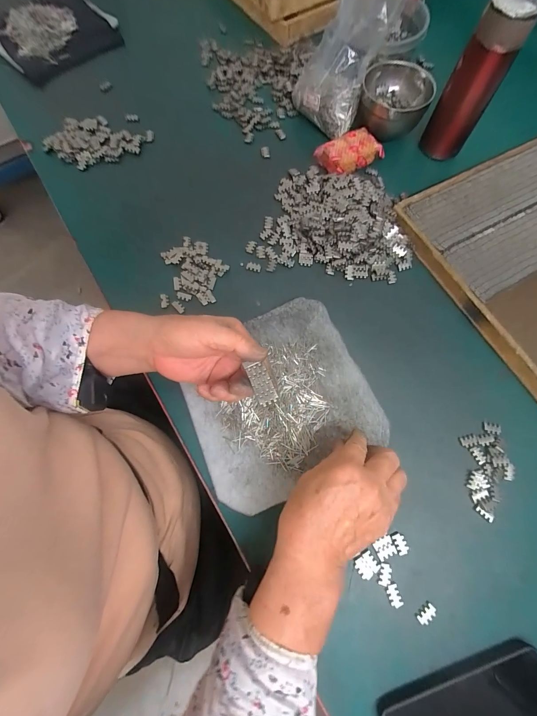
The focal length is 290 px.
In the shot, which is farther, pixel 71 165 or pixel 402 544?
pixel 71 165

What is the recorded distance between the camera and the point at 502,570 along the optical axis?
0.28 metres

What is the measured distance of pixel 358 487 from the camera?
224 millimetres

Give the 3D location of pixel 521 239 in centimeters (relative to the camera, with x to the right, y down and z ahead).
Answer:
(35.6, -16.1, 42.1)

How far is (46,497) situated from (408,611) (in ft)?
1.13

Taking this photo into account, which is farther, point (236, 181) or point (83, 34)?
point (83, 34)

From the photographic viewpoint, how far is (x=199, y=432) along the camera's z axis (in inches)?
12.98

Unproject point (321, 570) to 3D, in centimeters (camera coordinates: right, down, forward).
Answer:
(4.0, 16.2, 20.7)

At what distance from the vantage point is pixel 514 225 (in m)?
0.43

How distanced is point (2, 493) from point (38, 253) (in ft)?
5.22

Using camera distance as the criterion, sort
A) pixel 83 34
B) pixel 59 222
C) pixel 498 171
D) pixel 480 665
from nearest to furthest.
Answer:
pixel 480 665 → pixel 498 171 → pixel 83 34 → pixel 59 222

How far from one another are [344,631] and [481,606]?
0.466 feet

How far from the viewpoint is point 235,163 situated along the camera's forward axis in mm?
504

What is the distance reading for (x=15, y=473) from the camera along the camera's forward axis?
199 mm

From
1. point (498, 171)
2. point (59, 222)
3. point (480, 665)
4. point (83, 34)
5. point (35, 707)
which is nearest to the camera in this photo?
point (35, 707)

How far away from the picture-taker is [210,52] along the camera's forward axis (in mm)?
600

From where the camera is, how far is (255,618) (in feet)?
0.65

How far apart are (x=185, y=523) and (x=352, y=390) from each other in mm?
266

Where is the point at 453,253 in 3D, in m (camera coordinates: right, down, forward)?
(0.252, -0.137, 0.408)

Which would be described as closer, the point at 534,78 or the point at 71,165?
the point at 71,165

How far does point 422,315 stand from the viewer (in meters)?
0.40

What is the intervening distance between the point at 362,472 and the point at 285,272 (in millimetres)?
292

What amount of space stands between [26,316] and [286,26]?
2.264 feet
